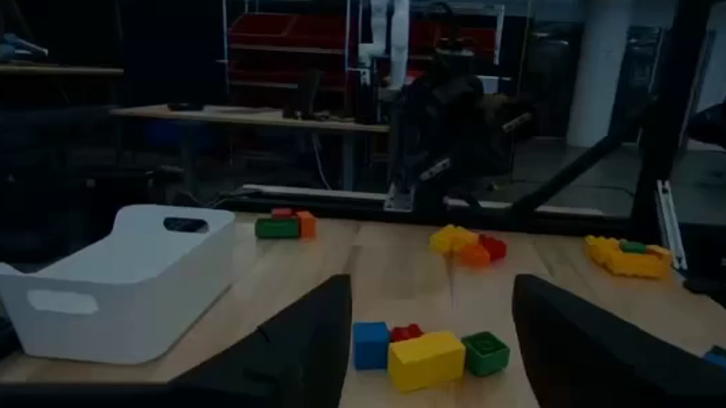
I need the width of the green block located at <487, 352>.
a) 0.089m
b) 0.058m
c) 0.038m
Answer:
c)
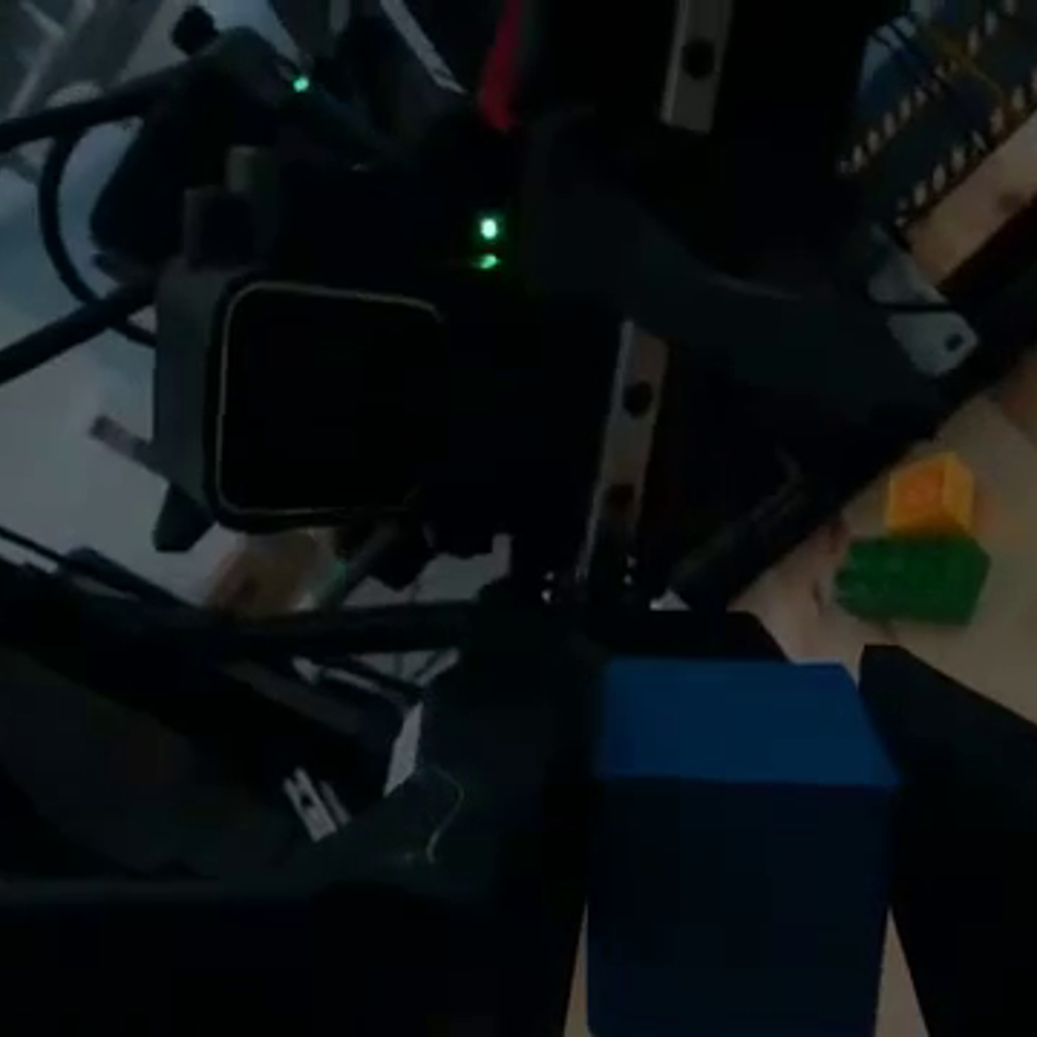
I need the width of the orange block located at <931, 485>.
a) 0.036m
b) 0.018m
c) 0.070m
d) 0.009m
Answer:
a)
